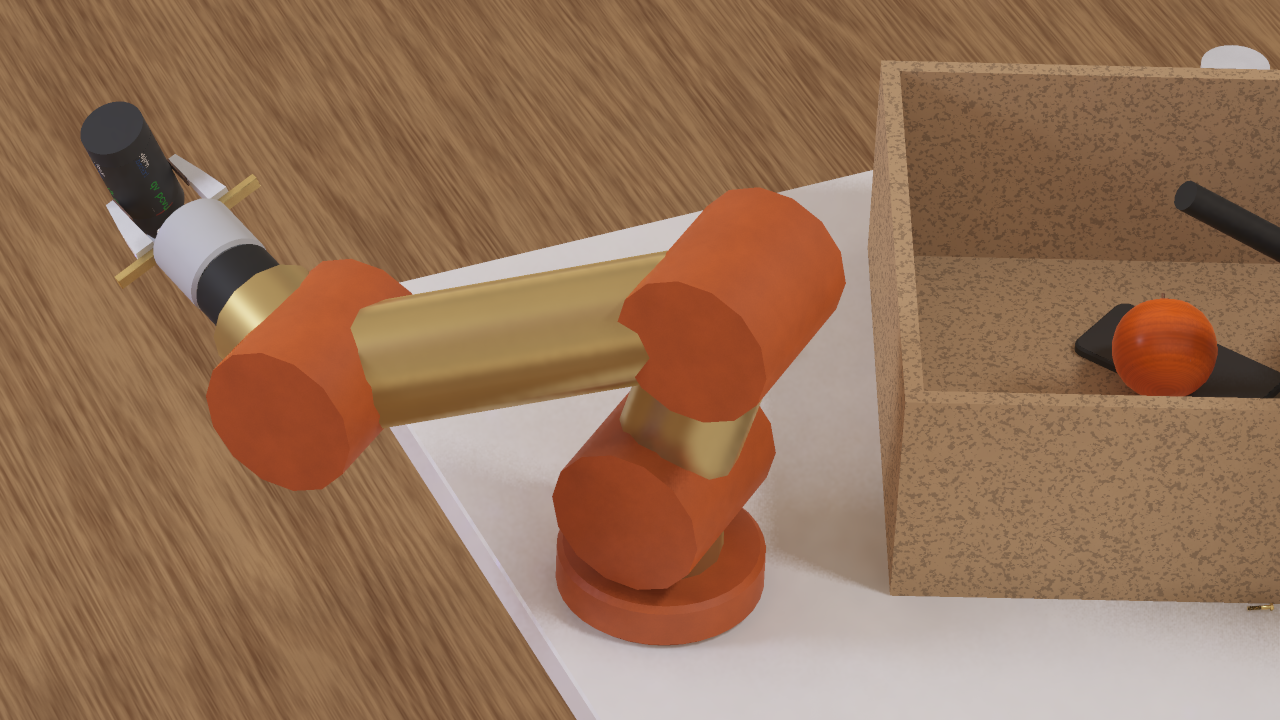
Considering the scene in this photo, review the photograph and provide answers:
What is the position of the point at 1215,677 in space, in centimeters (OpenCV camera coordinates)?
(39.1, 21.6, 377.8)

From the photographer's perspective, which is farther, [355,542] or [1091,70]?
[355,542]

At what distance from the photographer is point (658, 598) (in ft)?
12.370

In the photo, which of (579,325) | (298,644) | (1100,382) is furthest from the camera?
(298,644)

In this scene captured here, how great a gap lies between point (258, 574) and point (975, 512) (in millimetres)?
1188

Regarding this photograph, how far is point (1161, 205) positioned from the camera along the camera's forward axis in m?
4.112

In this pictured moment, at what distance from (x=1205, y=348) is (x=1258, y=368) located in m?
0.086

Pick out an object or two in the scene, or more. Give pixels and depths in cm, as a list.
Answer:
- bottle (132,164): 381.5 cm

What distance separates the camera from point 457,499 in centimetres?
390.2

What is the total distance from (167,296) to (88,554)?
0.375 meters

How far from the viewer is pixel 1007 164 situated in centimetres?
408.8

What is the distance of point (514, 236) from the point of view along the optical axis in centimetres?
523.3

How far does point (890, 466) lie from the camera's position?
12.656ft

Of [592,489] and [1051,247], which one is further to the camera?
[1051,247]

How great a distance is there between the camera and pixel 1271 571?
12.544ft

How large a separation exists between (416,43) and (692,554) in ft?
5.989

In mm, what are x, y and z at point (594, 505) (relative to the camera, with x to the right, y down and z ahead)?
(-31, 98, 3743)

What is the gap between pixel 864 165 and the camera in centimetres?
534.1
